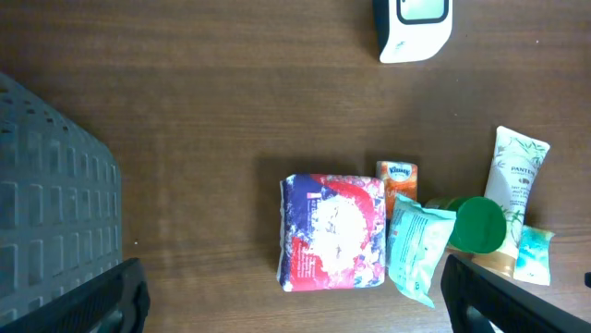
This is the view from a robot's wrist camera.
distance left right from fingers to the white barcode scanner? Answer in centimetres. Reply in plain English. -> Taken left-right from the claw, the white barcode scanner is located 15.0 cm to the right.
distance left right from fingers to the green packet @ x=421, y=226? Answer in centimetres. Reply in plain English. -> Taken left-right from the claw, the green packet @ x=421, y=226 is located 14.5 cm to the right.
To center the gripper's aim on the white barcode scanner, which vertical direction in the camera picture? Reply in plain English. -> To point right at the white barcode scanner, the image-frame shift for the gripper is up.
would 90 cm of forward travel leave the gripper short of the white barcode scanner
True or false? -> False
